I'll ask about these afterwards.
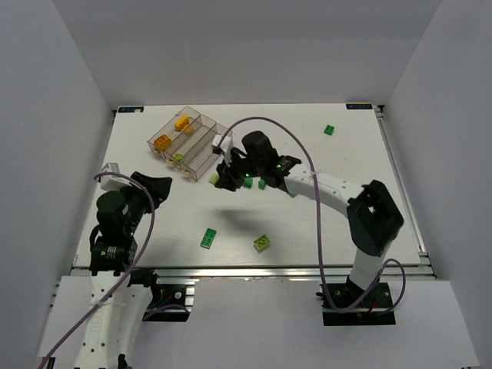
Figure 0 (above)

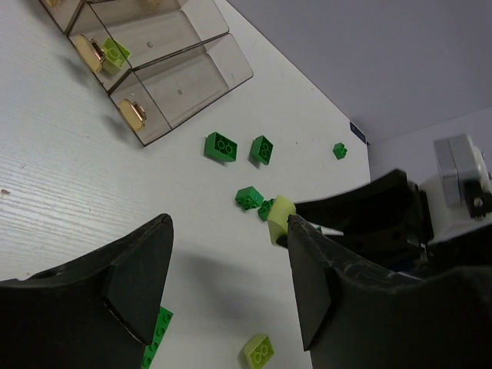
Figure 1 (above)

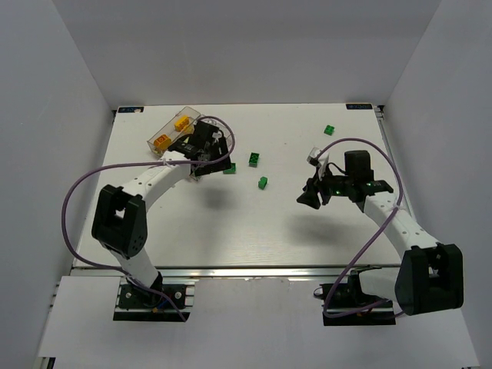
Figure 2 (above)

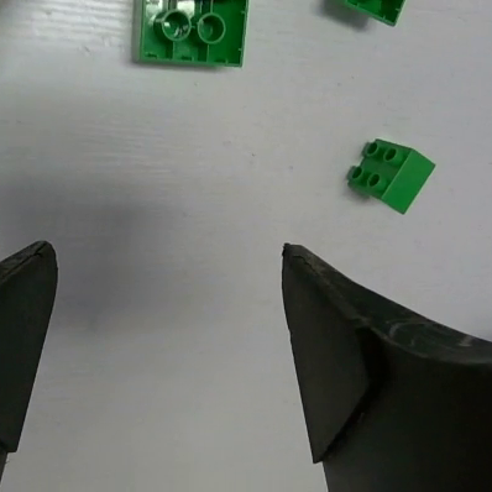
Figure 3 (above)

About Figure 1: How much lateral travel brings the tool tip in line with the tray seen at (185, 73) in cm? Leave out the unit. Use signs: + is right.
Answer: -8.5
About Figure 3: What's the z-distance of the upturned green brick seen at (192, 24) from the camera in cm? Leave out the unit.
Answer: 21.6
